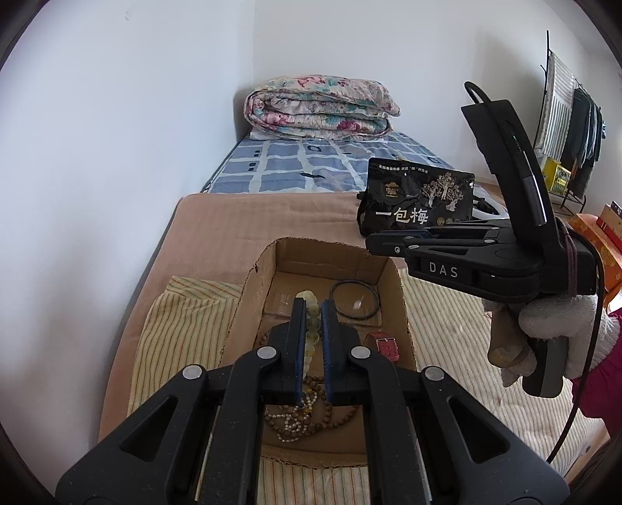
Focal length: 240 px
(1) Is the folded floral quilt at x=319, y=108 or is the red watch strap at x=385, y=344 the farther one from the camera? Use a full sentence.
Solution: Measured from the camera, the farther of the folded floral quilt at x=319, y=108 and the red watch strap at x=385, y=344 is the folded floral quilt.
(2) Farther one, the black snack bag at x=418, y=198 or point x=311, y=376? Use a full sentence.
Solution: As for the black snack bag at x=418, y=198 and point x=311, y=376, the farther away is the black snack bag at x=418, y=198.
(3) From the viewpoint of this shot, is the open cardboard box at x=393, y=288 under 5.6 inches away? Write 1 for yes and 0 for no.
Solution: 0
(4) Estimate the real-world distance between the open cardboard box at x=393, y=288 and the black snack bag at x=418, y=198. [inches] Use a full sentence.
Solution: The 3D distance between the open cardboard box at x=393, y=288 and the black snack bag at x=418, y=198 comes to 8.5 inches.
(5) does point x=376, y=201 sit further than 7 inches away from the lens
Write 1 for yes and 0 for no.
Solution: 1
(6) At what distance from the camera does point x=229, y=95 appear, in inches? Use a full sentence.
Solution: The estimated depth of point x=229, y=95 from the camera is 31.8 inches.
